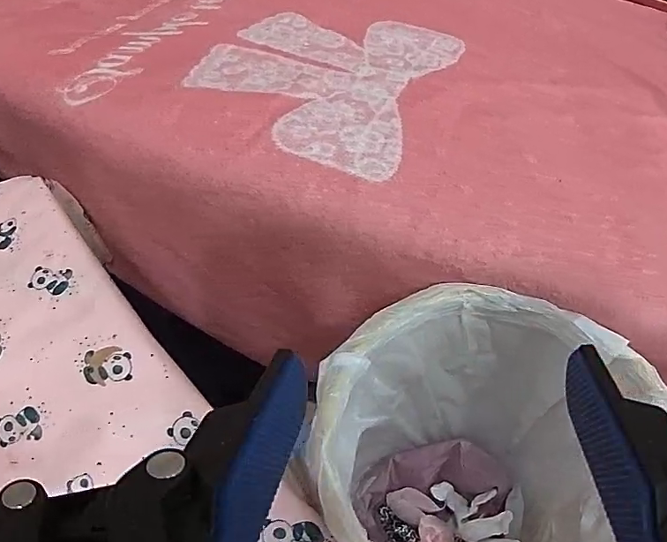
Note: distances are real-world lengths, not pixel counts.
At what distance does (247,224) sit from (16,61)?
32.1 centimetres

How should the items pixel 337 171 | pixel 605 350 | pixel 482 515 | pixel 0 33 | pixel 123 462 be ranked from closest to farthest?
pixel 123 462
pixel 605 350
pixel 337 171
pixel 482 515
pixel 0 33

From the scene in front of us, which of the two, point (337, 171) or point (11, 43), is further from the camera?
point (11, 43)

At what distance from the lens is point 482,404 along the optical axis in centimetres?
46.3

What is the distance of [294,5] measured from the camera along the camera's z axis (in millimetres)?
571

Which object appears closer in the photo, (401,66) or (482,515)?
(482,515)

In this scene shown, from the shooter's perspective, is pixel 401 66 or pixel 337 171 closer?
pixel 337 171

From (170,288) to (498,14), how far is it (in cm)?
50.9

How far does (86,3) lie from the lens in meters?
0.541

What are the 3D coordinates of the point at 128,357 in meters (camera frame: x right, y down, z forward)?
(-0.136, 0.057, 0.336)

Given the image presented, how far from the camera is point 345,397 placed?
12.59 inches

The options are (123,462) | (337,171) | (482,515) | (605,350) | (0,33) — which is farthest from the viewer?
(0,33)

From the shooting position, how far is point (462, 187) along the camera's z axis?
406 mm

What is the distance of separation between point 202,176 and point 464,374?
26.4 centimetres

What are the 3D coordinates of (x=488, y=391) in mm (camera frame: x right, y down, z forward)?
(130, 106, 447)

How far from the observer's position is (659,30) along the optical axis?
0.656 metres

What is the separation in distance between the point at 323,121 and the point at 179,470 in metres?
0.378

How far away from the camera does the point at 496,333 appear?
1.298ft

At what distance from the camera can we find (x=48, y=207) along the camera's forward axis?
412 mm

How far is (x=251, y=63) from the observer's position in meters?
0.481

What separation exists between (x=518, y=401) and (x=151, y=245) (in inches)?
14.09

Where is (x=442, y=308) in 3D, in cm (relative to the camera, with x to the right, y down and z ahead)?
(7.5, 2.6, 37.1)

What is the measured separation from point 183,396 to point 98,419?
0.058m
